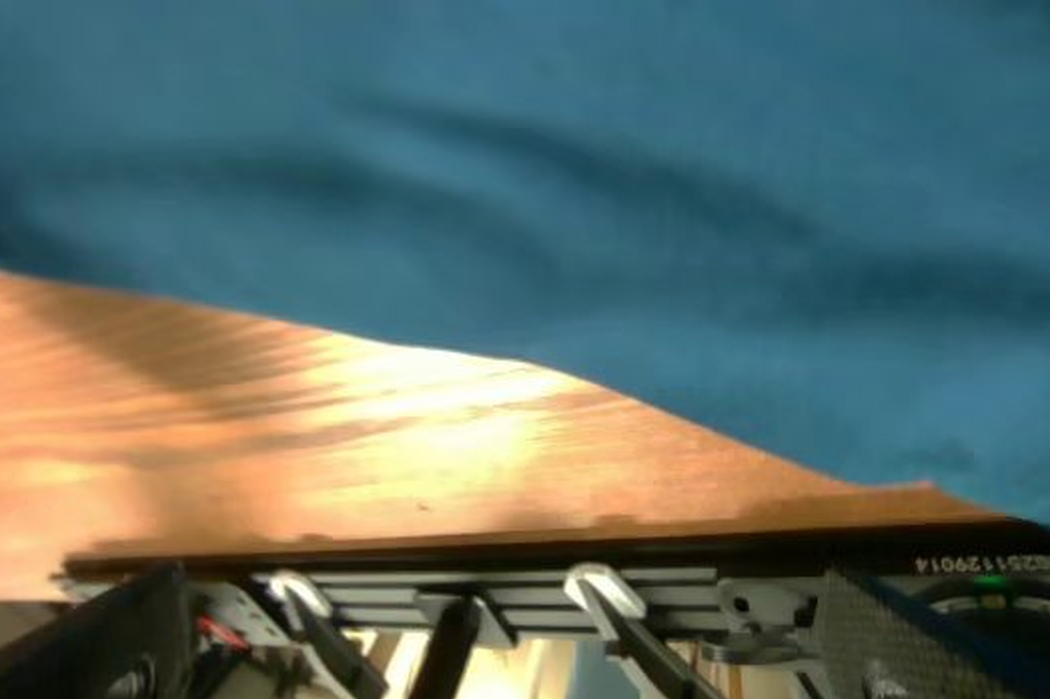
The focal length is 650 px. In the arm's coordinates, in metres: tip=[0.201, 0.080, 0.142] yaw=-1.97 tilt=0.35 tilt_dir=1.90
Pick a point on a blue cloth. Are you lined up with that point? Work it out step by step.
Blue cloth: at (790, 211)
Spot straight below the gripper: (642, 198)
Error right in the picture ≈ 0.045 m
Error up in the picture ≈ 0.001 m
Picture right, in the arm's axes = (cos(yaw), sin(yaw)) = (cos(-1.97), sin(-1.97)) = (-0.389, -0.921)
Picture up, in the arm's axes = (-sin(yaw), cos(yaw)) = (0.921, -0.389)
Move = error right × picture right + error up × picture up = 0.045 × (-0.389, -0.921) + 0.001 × (0.921, -0.389) = (-0.017, -0.042) m
New position = tip + move = (0.201, 0.080) + (-0.017, -0.042) = (0.184, 0.038) m
Length of the move = √((-0.017)² + (-0.042)²) = 0.045 m
Lined up (within 0.02 m)? 0.045 ≥ 0.02, so no
